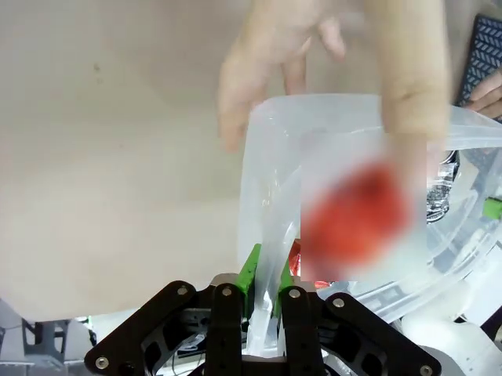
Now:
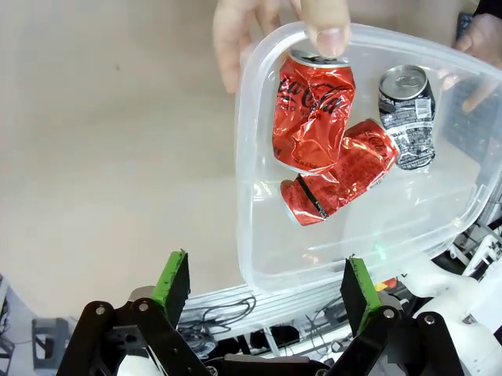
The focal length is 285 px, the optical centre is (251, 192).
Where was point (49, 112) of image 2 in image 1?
[22, 121]
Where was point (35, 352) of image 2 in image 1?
[25, 337]
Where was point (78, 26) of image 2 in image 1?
[51, 22]
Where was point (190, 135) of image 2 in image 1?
[180, 144]
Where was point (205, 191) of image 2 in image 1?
[197, 201]
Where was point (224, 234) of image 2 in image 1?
[216, 242]
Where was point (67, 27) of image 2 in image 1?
[38, 24]
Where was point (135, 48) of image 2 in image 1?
[116, 46]
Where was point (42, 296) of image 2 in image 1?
[30, 302]
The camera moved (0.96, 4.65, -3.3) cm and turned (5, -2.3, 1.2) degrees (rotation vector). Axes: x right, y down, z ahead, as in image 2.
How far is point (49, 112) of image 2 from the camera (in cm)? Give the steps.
In image 1: (22, 121)
Lens distortion: too large to triangulate
Depth by eye ~ 27.3 cm
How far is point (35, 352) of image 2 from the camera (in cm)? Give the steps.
In image 1: (25, 337)
Lens distortion: too large to triangulate
Depth by eye ~ 140.1 cm
